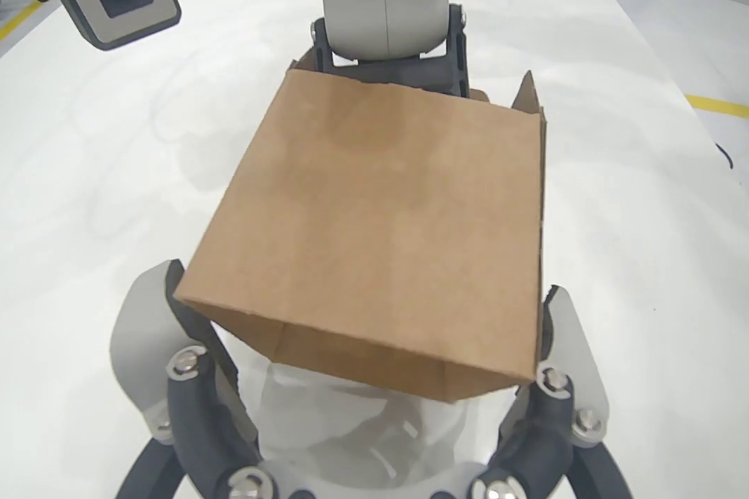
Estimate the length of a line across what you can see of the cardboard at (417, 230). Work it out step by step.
Actual size: about 8.6 cm
Edges: (215, 214), (540, 241)
Apparent size = sqrt((540 - 215)^2 + (241 - 214)^2) = 326 px
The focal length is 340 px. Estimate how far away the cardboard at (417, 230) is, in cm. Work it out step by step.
Distance = focal length * actual size / apparent size = 340 * 8.6 / 326 = 9.0 cm
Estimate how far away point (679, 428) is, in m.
0.145
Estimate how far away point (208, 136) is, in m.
0.211
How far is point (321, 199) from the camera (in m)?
0.090
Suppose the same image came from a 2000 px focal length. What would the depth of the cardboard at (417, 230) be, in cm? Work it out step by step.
Distance = focal length * actual size / apparent size = 2000 * 8.6 / 326 = 52.8 cm
